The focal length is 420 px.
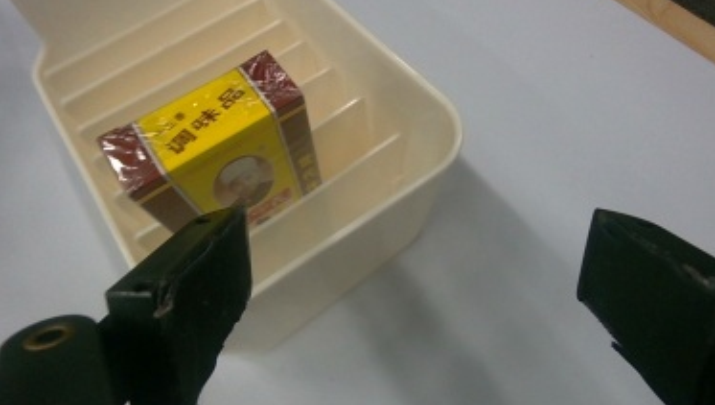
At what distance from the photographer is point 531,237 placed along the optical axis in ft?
0.764

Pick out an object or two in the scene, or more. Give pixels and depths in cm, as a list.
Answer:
- box [211,141]: 12.2 cm

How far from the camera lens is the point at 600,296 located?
84 millimetres

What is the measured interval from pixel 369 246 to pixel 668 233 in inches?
4.51

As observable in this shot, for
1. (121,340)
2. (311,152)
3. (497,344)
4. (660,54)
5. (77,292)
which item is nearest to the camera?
(121,340)

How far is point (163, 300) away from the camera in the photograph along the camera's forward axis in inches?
2.55

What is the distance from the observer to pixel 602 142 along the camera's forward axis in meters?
0.258

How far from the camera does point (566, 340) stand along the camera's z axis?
20.6 cm

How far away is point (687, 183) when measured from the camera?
24.0 cm

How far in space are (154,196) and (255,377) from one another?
0.412ft

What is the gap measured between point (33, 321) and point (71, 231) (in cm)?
5.4

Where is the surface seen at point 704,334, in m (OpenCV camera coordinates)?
(0.053, 0.020, 0.061)

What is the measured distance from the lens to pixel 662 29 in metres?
0.317

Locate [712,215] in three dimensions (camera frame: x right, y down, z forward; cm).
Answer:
(20.4, 0.8, 23.0)

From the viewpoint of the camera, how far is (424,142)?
0.621 feet

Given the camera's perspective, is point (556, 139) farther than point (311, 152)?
Yes

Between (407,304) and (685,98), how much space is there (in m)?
0.232

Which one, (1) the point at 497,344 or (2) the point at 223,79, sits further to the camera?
(1) the point at 497,344
